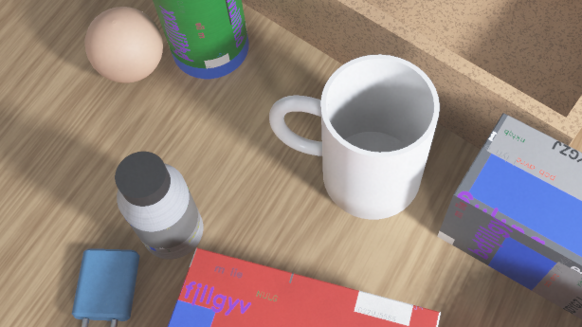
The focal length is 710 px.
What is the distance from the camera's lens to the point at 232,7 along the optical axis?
499 mm

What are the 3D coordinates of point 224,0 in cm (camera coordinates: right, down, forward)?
(-4.5, -11.1, 48.4)

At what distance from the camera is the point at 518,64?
0.543m

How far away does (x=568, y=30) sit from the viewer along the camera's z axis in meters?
0.554

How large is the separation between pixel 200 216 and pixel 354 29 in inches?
6.70

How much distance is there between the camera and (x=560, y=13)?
56.1 cm

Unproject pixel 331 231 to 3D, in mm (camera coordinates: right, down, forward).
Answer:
(28, 47, 496)

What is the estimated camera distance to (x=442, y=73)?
473 millimetres

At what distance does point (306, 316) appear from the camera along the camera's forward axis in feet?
1.362

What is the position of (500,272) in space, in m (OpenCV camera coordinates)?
(0.140, 0.073, 0.476)

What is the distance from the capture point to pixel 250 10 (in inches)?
22.89

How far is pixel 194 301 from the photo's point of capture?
42.2cm

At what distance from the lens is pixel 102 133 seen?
1.769 ft

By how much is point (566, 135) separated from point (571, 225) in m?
0.060
